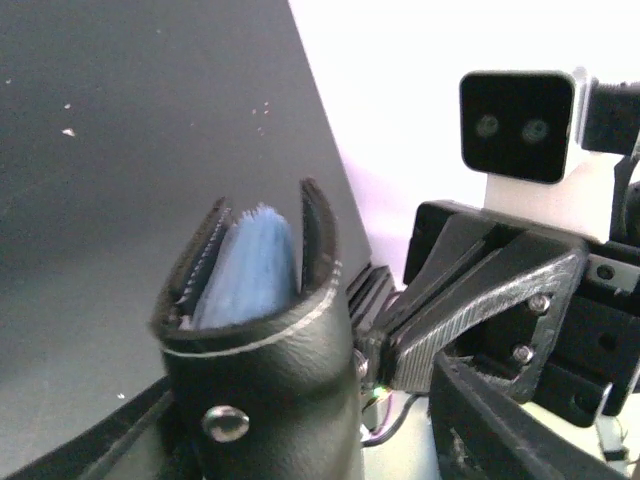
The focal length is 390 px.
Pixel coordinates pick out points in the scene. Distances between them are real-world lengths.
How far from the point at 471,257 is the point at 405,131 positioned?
2.017 ft

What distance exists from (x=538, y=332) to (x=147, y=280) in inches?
8.98

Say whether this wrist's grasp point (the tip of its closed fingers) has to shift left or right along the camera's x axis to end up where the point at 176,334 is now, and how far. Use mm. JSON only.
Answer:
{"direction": "left", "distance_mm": 24}

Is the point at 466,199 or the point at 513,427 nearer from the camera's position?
the point at 513,427

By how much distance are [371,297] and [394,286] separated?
0.493ft

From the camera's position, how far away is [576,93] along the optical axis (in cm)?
12.7

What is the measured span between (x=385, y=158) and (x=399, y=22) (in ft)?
0.762

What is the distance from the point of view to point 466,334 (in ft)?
0.510

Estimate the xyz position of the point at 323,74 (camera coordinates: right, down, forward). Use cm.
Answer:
(0.5, -31.8, 73.9)

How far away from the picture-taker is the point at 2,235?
0.625 feet

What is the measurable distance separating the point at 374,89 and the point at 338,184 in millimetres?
207

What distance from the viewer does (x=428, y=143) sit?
70.6 centimetres

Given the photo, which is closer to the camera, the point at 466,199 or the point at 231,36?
the point at 231,36

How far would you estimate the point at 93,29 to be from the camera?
270mm

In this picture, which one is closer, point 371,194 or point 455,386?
point 455,386

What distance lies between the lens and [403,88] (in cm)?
69.8

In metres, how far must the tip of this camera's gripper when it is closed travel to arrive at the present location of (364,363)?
0.019

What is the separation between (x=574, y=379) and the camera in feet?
0.479

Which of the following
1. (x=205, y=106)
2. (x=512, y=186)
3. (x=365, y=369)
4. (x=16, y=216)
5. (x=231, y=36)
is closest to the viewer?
(x=365, y=369)

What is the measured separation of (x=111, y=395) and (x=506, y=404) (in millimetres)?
221

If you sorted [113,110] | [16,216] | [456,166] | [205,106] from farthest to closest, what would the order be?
[456,166] > [205,106] > [113,110] > [16,216]

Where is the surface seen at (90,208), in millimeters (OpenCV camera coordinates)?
(-140, -21, 236)

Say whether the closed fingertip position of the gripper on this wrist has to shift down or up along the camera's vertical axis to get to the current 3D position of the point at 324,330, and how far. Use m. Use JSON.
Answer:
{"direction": "up", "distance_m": 0.018}

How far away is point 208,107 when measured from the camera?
14.61 inches

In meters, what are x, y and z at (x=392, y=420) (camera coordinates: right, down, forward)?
(0.108, 0.267, 0.589)

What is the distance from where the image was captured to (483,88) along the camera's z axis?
0.147 metres

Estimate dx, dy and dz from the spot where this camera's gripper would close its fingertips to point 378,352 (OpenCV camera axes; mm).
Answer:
(16, -1, 19)
